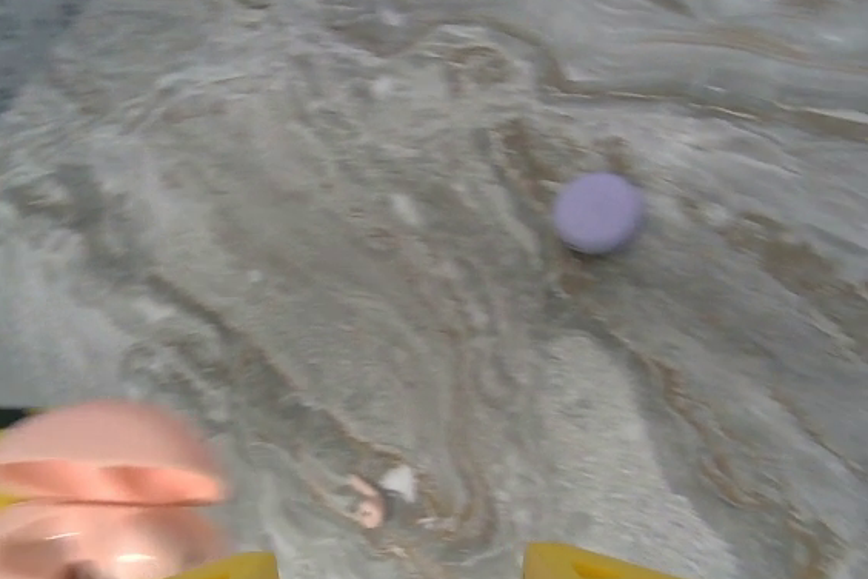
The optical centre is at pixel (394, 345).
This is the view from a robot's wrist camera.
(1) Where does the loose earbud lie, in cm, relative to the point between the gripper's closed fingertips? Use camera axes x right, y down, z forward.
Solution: (-1.5, 5.4, 24.6)
